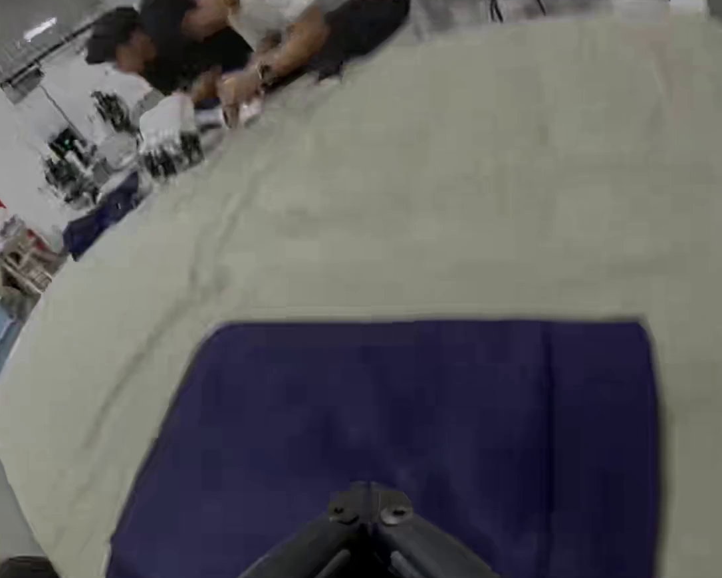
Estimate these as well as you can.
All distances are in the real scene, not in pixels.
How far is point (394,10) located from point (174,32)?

About 763 millimetres.

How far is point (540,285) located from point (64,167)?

About 4343 millimetres.

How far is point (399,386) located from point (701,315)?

About 176 millimetres.

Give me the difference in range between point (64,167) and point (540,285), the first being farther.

Point (64,167) is farther by 2763 millimetres.

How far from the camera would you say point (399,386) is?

Close to 208 millimetres.

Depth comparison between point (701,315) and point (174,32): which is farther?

The more distant is point (174,32).

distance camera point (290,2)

I'd say 855 millimetres.

